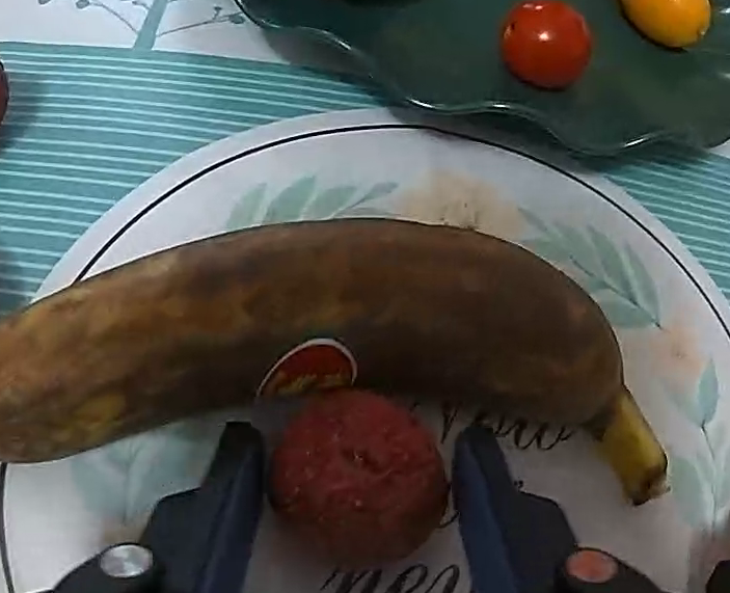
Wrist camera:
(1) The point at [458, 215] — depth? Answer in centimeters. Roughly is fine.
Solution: 17
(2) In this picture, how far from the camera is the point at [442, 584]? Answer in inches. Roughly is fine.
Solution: 5
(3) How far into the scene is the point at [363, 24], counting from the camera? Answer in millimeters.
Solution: 182
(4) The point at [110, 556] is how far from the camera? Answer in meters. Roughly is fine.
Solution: 0.08
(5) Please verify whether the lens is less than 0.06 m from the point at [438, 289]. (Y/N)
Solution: N
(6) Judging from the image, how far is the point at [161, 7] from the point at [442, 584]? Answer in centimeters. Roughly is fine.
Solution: 18
